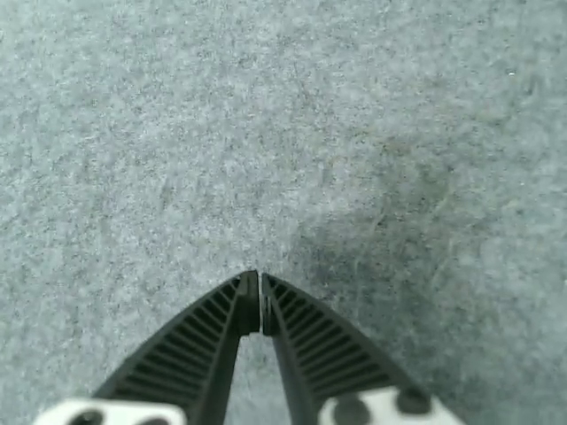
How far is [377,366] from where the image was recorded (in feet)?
0.282

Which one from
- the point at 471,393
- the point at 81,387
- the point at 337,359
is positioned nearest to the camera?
the point at 337,359

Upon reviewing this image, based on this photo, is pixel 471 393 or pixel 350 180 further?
pixel 350 180

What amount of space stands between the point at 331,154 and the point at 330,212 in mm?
33

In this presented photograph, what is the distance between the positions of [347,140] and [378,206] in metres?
0.042

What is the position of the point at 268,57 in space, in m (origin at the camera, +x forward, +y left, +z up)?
(0.249, 0.008, 0.097)

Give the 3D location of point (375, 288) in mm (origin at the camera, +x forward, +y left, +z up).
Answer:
(184, -43, -35)

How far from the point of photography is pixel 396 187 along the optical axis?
7.93 inches

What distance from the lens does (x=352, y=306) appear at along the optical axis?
0.600 ft

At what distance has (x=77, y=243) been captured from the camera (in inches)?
8.66

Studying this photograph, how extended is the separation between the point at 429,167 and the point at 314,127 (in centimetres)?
6.5

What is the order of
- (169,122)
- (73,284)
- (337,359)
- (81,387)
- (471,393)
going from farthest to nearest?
1. (169,122)
2. (73,284)
3. (81,387)
4. (471,393)
5. (337,359)

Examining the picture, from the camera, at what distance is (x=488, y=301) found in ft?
0.571

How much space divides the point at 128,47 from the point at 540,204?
0.266 metres

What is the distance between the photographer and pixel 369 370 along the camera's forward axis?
0.085 metres

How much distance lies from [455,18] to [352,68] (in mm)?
69

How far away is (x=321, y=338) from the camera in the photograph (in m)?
0.098

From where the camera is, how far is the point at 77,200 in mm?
231

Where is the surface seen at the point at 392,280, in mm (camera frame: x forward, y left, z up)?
(184, -51, -31)

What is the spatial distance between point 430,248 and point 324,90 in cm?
10.8

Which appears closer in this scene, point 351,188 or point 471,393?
point 471,393

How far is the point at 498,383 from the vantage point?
16.2 cm

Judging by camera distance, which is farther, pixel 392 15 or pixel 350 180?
pixel 392 15
